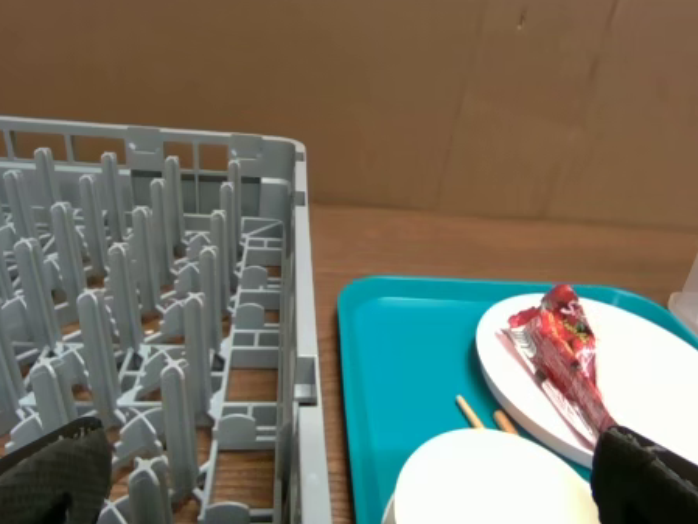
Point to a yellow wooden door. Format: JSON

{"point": null}

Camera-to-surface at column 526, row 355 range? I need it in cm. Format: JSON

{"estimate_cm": 37.8}

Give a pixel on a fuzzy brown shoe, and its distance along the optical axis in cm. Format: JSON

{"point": null, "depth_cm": null}

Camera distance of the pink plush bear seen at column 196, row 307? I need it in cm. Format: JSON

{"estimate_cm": null}

